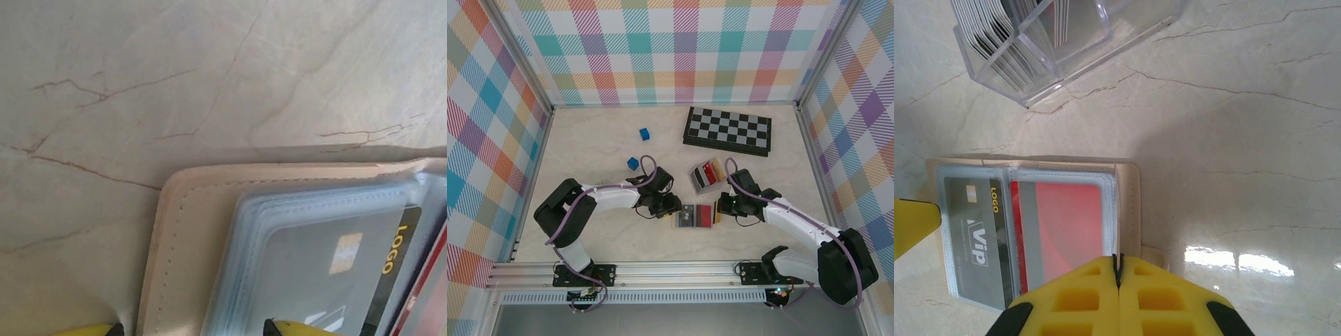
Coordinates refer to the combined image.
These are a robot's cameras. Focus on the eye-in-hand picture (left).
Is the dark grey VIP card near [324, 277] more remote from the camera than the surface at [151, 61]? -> yes
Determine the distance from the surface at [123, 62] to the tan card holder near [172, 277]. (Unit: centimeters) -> 4.5 centimeters
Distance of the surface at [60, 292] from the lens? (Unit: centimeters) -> 7.6 centimeters
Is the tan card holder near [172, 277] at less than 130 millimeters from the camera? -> yes
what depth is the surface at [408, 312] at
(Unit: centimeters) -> 14.5 centimeters
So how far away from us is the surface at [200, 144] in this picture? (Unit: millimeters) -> 82 millimeters
